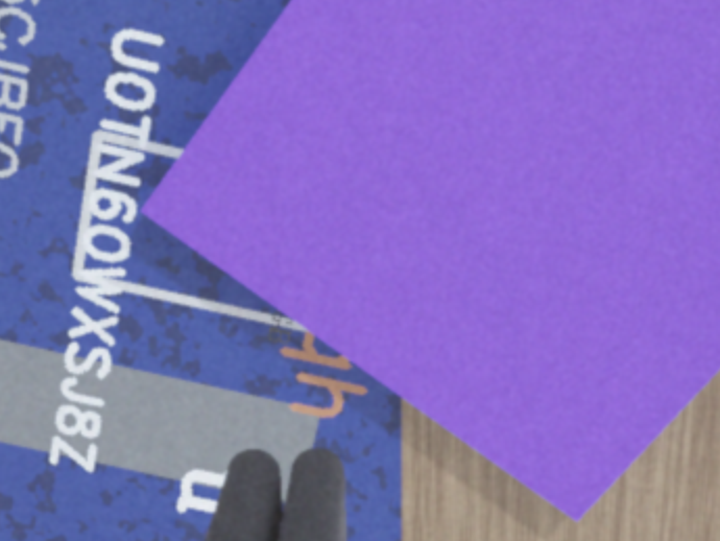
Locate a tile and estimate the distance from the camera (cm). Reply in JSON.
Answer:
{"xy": [547, 134], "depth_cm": 17.8}

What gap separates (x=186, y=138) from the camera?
0.190 metres

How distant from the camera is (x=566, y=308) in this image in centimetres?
18.7

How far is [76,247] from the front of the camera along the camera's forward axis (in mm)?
197

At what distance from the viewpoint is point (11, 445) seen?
0.209 meters
